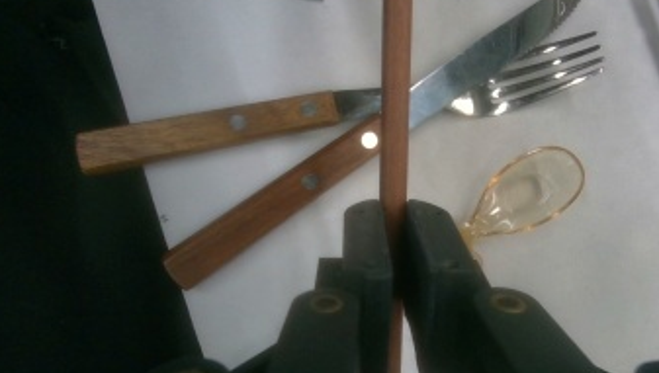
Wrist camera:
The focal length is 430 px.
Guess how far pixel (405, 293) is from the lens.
Seen from the camera, pixel (405, 293) lies at a depth of 0.083 m.
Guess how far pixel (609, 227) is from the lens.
Seen from the camera, pixel (609, 227) lies at a depth of 0.170 m.
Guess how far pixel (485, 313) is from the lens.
Seen from the camera, pixel (485, 313) lies at a depth of 0.059 m.
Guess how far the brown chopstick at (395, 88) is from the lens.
Seen from the camera, the brown chopstick at (395, 88) lies at a depth of 0.089 m.
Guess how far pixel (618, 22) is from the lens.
Seen from the camera, pixel (618, 22) lies at a depth of 0.178 m.
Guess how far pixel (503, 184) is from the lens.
Seen from the camera, pixel (503, 184) lies at a depth of 0.171 m.
